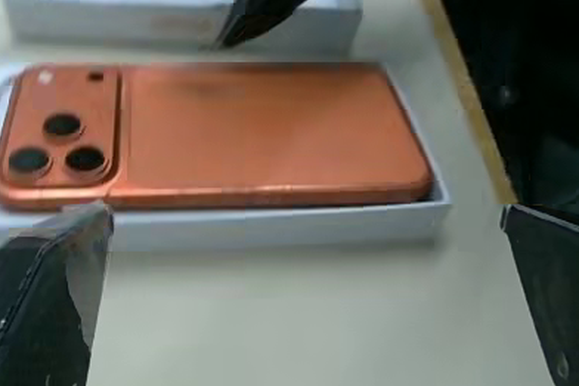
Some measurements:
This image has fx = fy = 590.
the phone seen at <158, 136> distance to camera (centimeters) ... 21
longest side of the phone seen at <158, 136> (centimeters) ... 15
